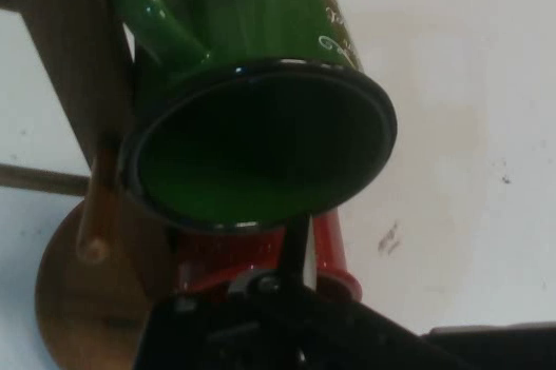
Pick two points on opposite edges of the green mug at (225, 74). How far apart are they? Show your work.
True span: about 7.3 cm
Edge pixels: (135, 81), (360, 65)
Span in pixels = sqrt((360 - 135)^2 + (81 - 65)^2) = 226 px
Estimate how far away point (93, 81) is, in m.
0.204
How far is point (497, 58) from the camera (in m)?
0.547
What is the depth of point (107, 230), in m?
0.193
